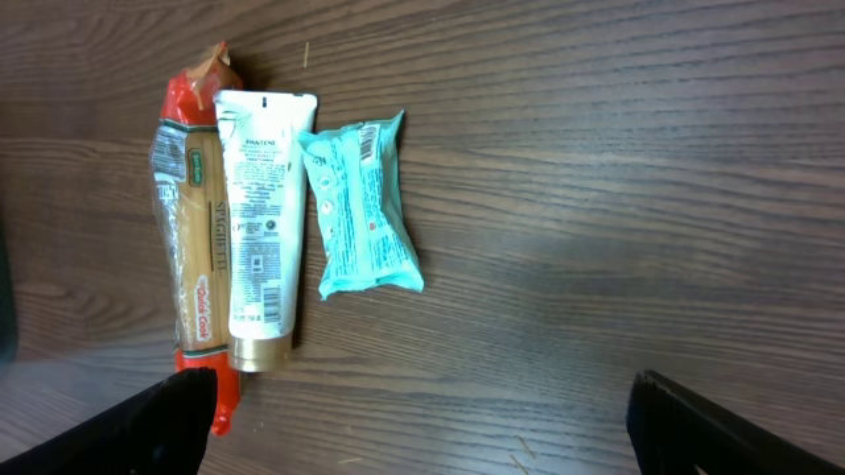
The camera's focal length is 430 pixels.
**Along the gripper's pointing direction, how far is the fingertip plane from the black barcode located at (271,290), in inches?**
8.0

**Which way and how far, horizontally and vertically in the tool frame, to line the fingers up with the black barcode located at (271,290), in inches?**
4.4 to the left, then 4.0 down

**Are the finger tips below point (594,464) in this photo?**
no

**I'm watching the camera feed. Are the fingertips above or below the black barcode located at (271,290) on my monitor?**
below

